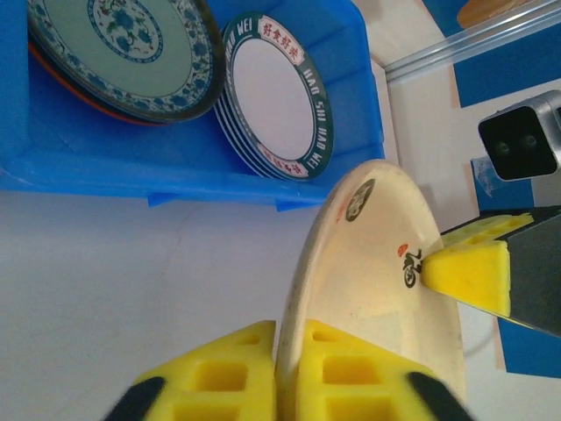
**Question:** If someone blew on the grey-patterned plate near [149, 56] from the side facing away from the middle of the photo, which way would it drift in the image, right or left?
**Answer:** right

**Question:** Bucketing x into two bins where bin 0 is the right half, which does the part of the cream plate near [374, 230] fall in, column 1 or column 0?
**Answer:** column 0

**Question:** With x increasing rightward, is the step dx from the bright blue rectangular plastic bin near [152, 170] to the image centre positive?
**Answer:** yes

